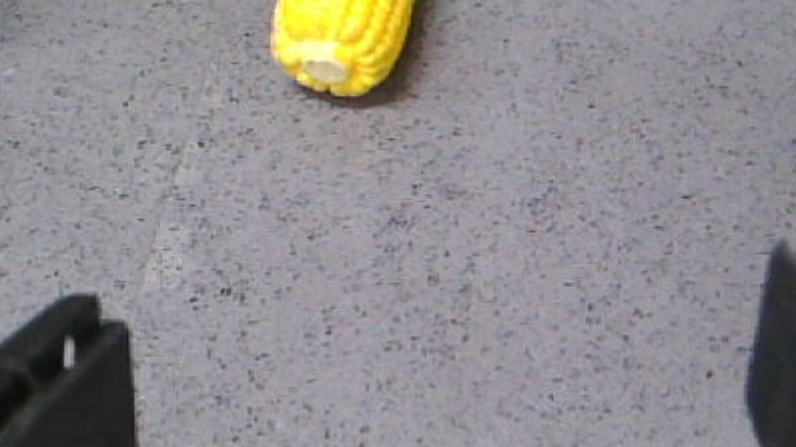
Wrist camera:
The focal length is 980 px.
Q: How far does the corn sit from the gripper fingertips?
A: The gap is 25.2 cm.
